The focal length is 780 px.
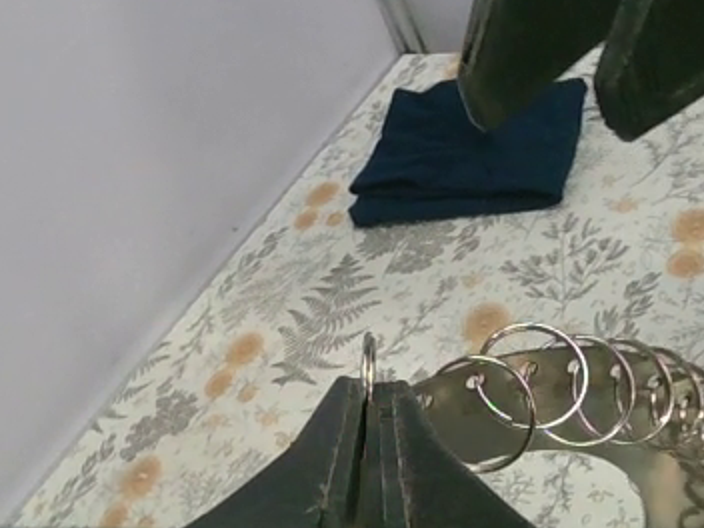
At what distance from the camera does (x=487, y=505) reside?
3.31 inches

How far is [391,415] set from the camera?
12.0 cm

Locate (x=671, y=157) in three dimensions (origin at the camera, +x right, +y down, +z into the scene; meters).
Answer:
(0.276, -0.092, 0.666)

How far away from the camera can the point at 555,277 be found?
0.63 metres

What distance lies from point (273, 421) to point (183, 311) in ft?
0.72

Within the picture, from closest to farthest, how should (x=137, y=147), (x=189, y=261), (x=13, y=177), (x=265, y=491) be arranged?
(x=265, y=491), (x=13, y=177), (x=137, y=147), (x=189, y=261)

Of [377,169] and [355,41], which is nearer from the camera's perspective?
[377,169]

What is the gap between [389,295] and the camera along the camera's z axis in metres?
0.70

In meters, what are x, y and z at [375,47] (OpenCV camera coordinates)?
(0.030, -0.278, 1.014)

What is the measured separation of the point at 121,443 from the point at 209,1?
1.489 ft

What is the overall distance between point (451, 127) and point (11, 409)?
499 millimetres

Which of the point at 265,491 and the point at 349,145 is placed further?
the point at 349,145

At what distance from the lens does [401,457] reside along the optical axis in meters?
0.10

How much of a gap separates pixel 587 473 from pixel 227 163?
53.3 centimetres

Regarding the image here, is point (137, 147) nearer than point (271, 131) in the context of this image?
Yes

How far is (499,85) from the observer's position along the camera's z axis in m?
0.15

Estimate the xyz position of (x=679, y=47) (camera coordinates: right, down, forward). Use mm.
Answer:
(52, -34, 122)

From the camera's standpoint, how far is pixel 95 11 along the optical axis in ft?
2.40

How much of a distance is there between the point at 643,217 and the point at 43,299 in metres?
0.54

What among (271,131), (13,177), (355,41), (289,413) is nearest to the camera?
(289,413)

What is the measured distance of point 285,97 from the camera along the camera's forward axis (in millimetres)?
913

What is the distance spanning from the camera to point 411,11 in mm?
1015

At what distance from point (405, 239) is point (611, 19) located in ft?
1.90
